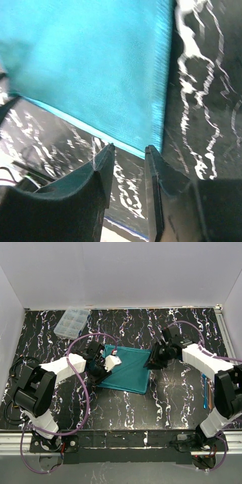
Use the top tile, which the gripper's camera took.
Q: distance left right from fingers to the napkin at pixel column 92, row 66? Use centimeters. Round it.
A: left 3 centimeters
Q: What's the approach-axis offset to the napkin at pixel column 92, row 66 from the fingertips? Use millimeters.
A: 89 millimeters
